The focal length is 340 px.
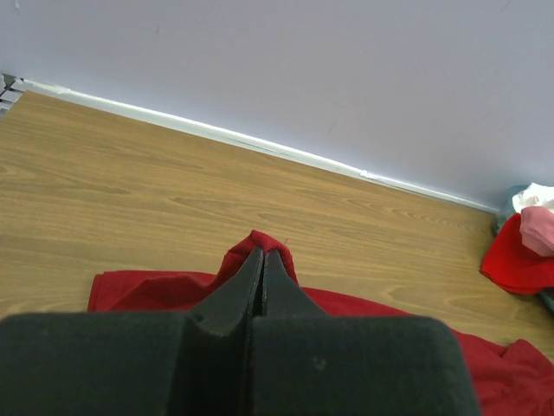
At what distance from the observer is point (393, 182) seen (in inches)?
26.40

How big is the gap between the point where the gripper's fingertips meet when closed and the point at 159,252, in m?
0.282

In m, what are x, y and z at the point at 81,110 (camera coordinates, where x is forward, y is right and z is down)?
(0.496, -0.292, -0.150)

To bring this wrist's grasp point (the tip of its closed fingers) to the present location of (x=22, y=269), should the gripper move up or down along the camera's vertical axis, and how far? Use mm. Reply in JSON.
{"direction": "down", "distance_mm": 38}

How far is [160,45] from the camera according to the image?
19.00 inches

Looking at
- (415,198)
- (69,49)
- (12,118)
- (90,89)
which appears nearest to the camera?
(12,118)

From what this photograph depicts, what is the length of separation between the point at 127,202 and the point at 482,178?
26.09 inches

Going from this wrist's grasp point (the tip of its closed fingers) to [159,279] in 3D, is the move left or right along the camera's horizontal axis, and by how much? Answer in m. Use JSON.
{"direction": "left", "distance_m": 0.124}

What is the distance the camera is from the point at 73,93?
523mm

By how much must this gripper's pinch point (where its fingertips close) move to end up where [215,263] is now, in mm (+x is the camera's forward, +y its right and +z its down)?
(265, -71, 43)

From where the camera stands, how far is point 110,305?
33.3cm

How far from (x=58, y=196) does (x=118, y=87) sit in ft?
0.728

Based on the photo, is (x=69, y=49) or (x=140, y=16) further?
(x=69, y=49)

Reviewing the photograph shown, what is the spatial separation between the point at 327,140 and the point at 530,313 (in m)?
0.453

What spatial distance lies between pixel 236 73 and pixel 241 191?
182 mm

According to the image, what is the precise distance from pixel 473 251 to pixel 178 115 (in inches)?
22.79

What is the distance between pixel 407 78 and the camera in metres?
0.527

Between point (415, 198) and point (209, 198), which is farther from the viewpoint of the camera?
point (415, 198)

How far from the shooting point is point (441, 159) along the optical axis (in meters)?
0.649

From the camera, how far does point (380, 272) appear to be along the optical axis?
0.502 meters

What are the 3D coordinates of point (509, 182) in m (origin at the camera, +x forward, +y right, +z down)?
(0.698, 0.479, -0.062)

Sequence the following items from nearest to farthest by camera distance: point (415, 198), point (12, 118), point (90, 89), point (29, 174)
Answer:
point (29, 174) < point (12, 118) < point (90, 89) < point (415, 198)

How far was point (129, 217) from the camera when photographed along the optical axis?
0.411 metres

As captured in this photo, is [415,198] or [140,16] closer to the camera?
[140,16]

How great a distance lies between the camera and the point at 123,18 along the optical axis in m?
0.455

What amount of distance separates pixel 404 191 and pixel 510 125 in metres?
0.210

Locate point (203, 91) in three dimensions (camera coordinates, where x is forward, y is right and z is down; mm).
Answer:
(536, -120, -191)
